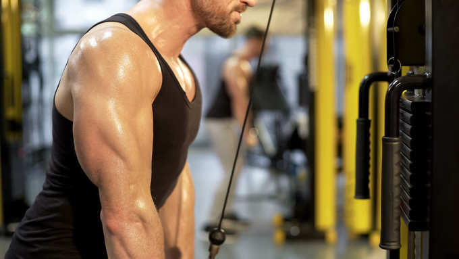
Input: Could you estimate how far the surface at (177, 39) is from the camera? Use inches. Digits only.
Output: 85
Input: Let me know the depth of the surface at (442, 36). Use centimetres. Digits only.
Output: 167
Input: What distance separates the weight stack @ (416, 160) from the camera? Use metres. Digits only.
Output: 1.77
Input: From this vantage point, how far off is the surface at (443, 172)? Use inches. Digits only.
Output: 67
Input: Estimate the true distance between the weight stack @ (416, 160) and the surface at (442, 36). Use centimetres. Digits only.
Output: 30
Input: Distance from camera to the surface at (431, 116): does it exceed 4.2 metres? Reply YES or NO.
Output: NO.
